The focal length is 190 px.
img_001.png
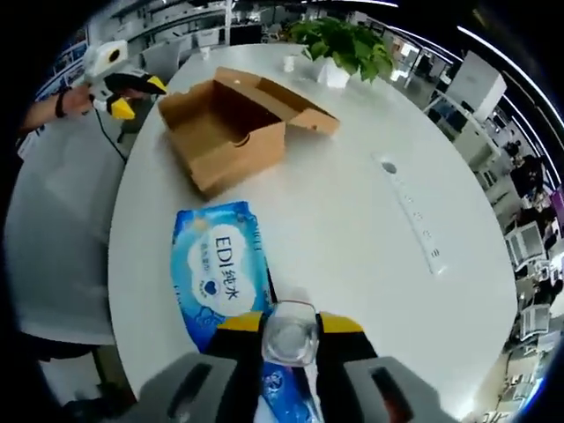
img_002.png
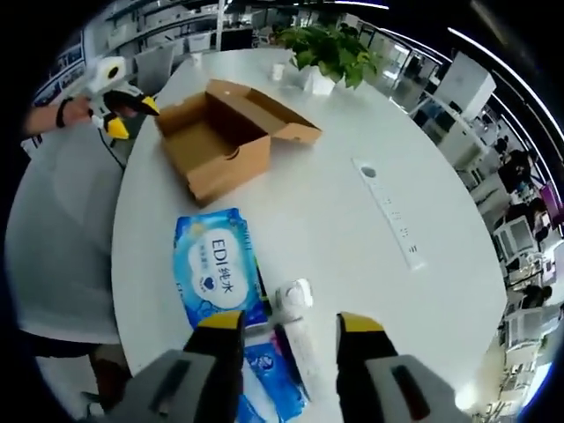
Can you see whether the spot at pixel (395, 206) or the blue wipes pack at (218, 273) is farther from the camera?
The spot at pixel (395, 206)
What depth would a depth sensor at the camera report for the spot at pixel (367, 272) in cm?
29.8 centimetres
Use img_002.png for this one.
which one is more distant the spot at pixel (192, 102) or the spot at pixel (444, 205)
The spot at pixel (444, 205)
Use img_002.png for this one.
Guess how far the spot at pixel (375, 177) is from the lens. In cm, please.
41.0 centimetres
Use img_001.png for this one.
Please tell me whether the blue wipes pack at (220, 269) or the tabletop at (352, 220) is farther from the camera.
The tabletop
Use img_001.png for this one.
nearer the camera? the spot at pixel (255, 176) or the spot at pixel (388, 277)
The spot at pixel (388, 277)
